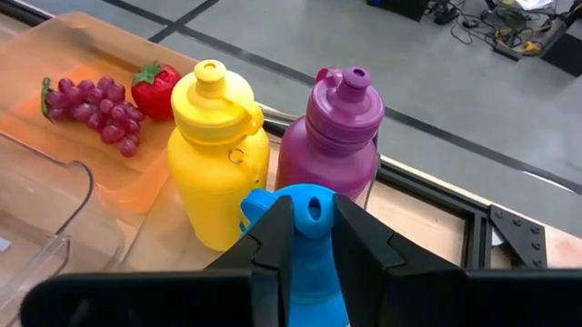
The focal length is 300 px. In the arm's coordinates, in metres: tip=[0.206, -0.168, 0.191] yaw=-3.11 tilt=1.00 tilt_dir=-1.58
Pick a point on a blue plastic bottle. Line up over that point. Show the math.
Blue plastic bottle: at (318, 307)
Going straight down, the gripper lands at: (318, 211)
Gap right in the image ≈ 0.002 m
Gap up in the image ≈ -0.027 m
Image right, in the arm's axes = (cos(yaw), sin(yaw)) = (cos(-3.11), sin(-3.11)) = (-1.000, -0.032)
Image up, in the arm's axes = (-sin(yaw), cos(yaw)) = (0.032, -1.000)
Move = gap right * image right + gap up * image up = 0.002 * (-1.000, -0.032) + (-0.027) * (0.032, -1.000) = (-0.003, 0.027) m
Target = tip + move = (0.206, -0.168) + (-0.003, 0.027) = (0.203, -0.141) m
Distance to move = sqrt((-0.003)^2 + 0.027^2) = 0.027 m
Already lined up (within 0.02 m)? 0.027 >= 0.02, so no
